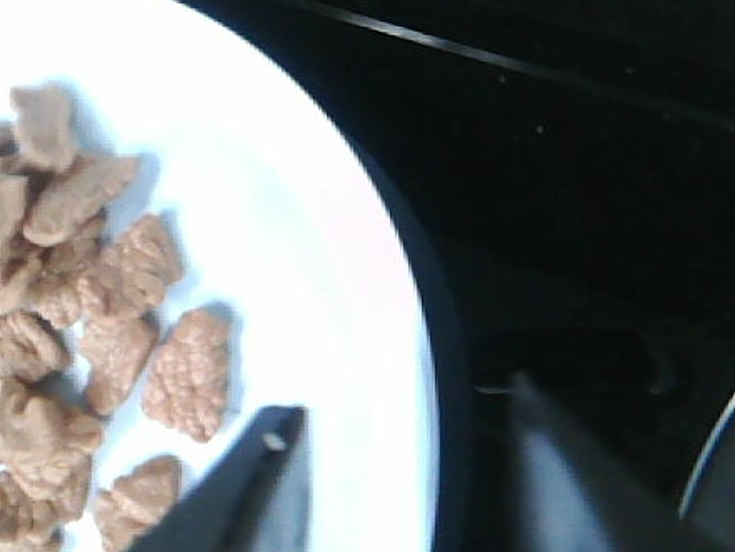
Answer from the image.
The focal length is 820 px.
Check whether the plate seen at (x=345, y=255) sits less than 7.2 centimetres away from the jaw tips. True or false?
True

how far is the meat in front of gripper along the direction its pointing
6.0 centimetres

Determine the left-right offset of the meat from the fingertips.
Left 8.5 centimetres

